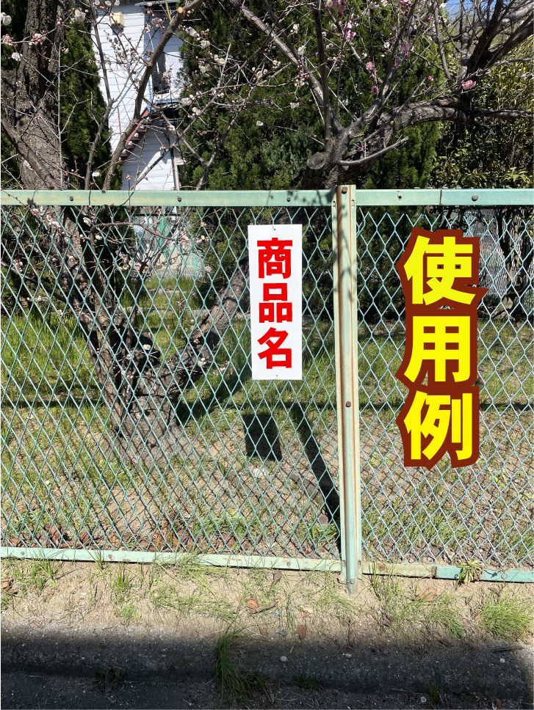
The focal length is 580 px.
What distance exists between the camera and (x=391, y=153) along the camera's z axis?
5.60 metres

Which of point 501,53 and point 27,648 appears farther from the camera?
point 501,53

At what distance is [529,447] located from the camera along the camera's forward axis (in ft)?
11.3

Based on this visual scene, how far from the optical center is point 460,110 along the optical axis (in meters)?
3.11

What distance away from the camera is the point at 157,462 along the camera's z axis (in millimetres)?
3107

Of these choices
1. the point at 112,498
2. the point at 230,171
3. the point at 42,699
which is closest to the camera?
the point at 42,699

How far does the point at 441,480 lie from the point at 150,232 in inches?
74.2

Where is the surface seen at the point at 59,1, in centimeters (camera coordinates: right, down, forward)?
(-99, -168, 275)

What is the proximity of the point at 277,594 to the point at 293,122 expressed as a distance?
4.57 metres

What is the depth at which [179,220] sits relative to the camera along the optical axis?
2.48m

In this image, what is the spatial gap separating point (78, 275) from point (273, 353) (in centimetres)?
111

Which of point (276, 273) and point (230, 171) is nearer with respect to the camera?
point (276, 273)

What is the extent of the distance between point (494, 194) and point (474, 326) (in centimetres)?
48

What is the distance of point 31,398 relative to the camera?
4.12 m

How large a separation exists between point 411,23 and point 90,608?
3.20 metres

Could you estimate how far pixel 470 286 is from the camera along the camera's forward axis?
85.0 inches

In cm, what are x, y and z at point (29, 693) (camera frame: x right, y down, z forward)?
(-84, 121, 207)

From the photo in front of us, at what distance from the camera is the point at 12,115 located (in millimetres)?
2834

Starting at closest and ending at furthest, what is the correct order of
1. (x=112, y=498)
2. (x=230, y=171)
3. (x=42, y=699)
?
(x=42, y=699)
(x=112, y=498)
(x=230, y=171)

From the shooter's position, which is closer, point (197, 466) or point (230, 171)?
point (197, 466)

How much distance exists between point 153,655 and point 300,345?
50.2 inches

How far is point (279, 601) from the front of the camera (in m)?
2.34

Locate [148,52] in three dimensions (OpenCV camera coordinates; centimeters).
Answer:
(-64, -163, 313)
